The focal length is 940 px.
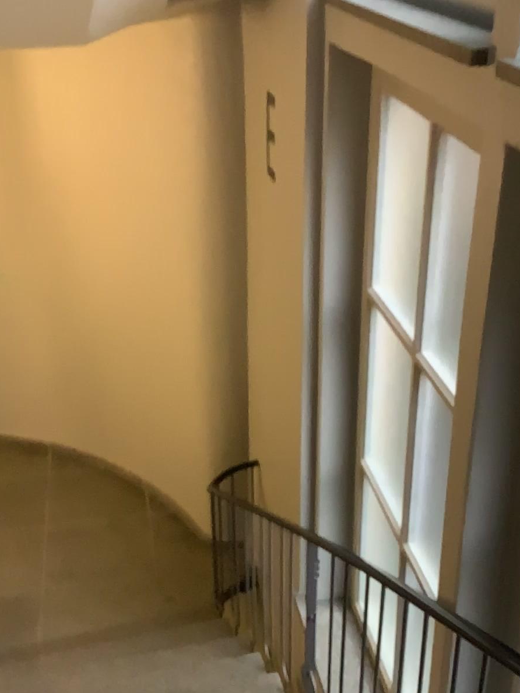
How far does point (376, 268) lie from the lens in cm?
359

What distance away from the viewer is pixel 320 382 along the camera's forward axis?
4.37 m

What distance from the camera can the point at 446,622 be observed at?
2216 mm

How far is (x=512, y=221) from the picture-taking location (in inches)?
86.5

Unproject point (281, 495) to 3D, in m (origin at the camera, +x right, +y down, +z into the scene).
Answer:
(0.11, 0.79, 4.94)

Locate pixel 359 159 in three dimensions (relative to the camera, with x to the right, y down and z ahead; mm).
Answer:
(393, -735, 3719)

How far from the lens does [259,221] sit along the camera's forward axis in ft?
15.3

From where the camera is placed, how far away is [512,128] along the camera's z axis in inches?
80.8

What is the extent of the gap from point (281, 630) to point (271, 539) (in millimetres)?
418

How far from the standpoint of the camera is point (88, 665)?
4.78 m

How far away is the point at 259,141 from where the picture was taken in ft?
14.7

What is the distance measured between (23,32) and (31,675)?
10.0 feet

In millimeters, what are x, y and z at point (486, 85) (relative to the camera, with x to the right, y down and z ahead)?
(525, -605, 2192)

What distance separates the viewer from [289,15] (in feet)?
12.7
